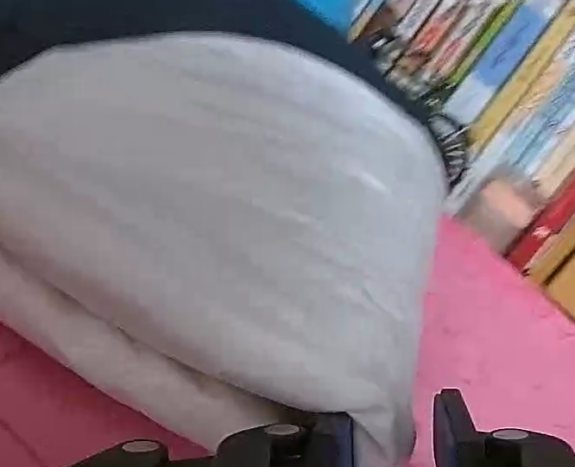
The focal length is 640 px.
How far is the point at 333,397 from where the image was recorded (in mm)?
125

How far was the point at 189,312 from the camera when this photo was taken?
0.436ft

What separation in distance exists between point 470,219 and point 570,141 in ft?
0.333

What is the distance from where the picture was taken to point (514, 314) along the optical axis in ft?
1.298

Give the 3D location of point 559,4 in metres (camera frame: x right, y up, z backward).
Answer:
(0.208, 0.184, -0.455)

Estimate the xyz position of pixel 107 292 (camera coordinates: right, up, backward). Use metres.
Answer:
(-0.039, -0.012, -0.136)

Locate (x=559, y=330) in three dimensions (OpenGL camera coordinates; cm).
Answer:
(18.8, -6.8, -41.8)

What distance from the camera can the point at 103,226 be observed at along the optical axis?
0.143 m

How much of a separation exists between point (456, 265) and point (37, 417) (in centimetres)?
30.9

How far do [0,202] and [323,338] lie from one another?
85 mm

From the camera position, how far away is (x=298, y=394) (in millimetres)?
125

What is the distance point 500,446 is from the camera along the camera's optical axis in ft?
0.305

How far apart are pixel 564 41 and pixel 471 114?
0.096 meters

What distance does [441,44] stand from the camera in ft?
1.584

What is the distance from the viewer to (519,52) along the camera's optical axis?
475 millimetres

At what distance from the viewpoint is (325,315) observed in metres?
0.140
